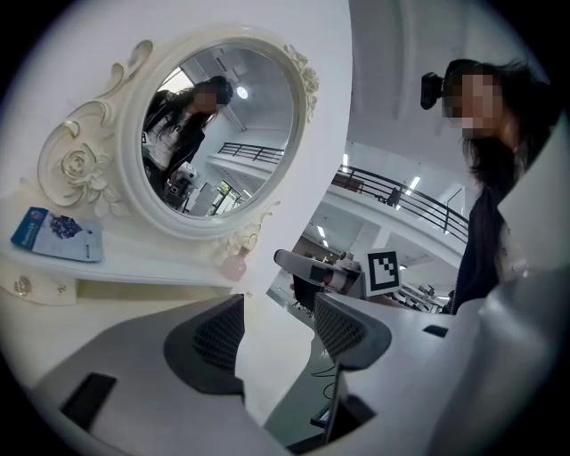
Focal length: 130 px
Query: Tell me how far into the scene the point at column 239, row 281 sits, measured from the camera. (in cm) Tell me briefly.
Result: 39.5 cm from the camera.
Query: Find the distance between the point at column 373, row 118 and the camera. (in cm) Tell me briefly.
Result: The depth is 305.6 cm.
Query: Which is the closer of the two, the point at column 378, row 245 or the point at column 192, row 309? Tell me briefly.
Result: The point at column 192, row 309 is the nearer one.
